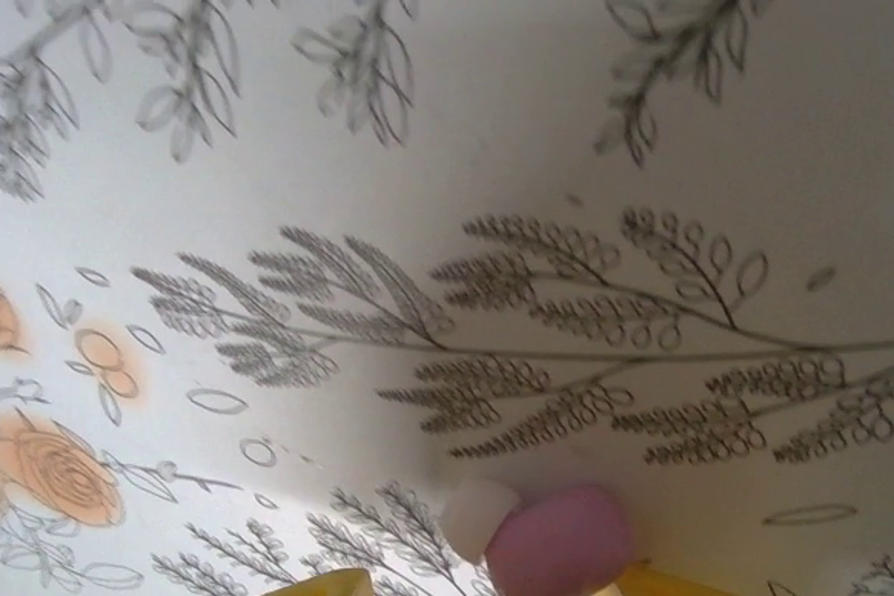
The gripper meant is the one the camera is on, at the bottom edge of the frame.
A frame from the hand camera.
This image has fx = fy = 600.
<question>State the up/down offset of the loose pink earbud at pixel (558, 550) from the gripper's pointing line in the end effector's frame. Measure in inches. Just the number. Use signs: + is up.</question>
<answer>+0.6</answer>
